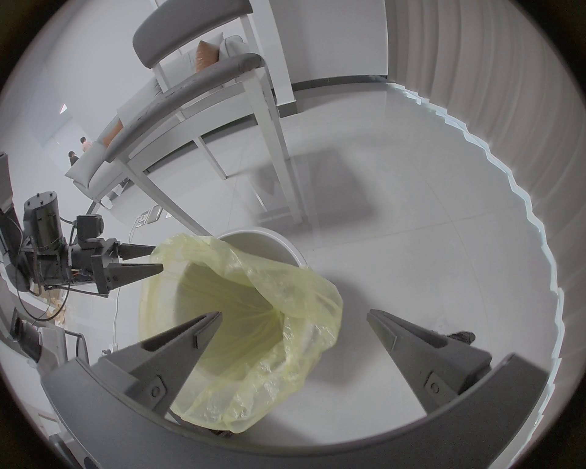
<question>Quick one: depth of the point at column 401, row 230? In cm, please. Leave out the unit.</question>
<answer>42.8</answer>
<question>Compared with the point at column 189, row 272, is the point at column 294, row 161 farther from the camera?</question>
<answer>yes</answer>
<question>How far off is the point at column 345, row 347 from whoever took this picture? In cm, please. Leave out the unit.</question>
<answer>32.2</answer>
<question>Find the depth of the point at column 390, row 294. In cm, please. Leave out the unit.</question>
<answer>35.5</answer>
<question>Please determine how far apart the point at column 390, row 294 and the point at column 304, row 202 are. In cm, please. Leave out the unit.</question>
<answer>39.7</answer>
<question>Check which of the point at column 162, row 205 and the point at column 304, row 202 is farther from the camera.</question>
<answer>point at column 304, row 202</answer>
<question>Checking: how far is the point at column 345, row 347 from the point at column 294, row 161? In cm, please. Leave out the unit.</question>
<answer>71.9</answer>
